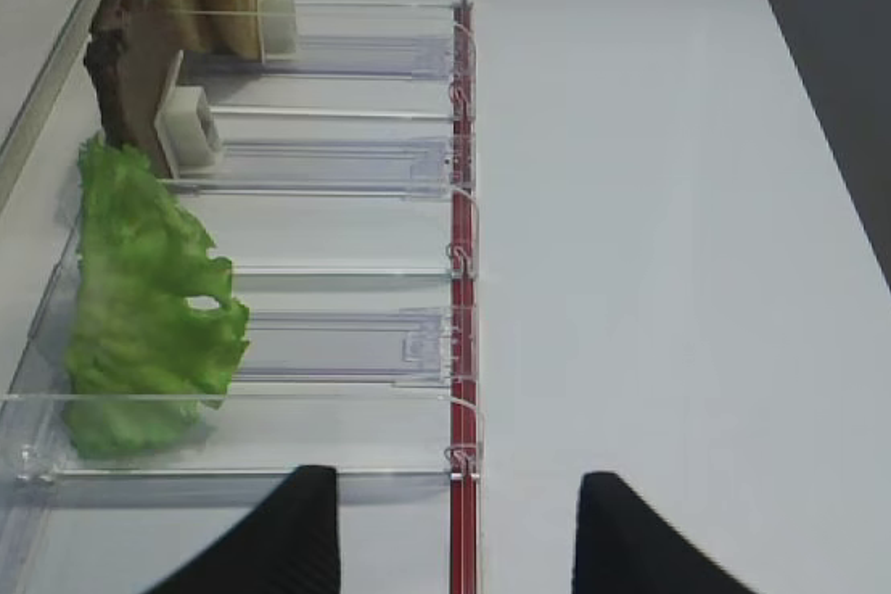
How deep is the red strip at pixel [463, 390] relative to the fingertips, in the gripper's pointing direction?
7.9in
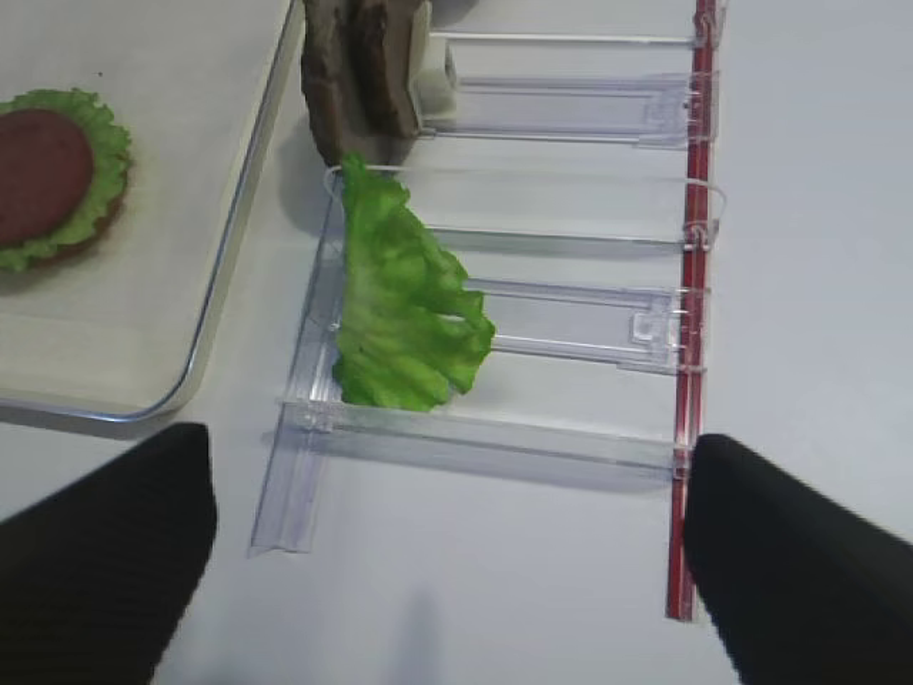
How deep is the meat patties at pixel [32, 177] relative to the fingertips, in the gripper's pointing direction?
10.2in
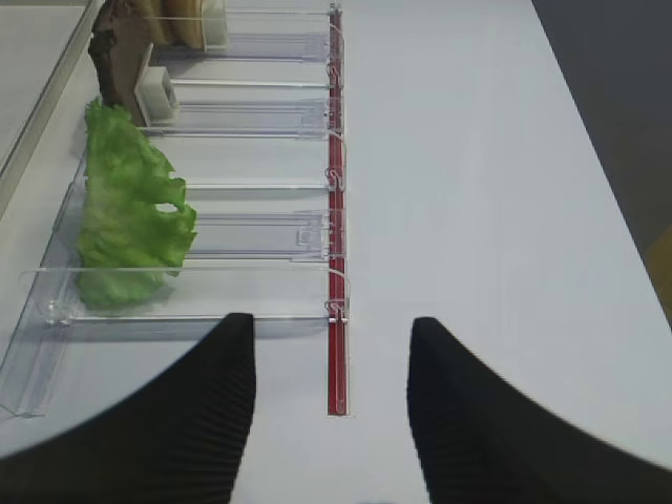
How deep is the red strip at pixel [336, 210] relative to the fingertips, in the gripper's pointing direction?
9.4in
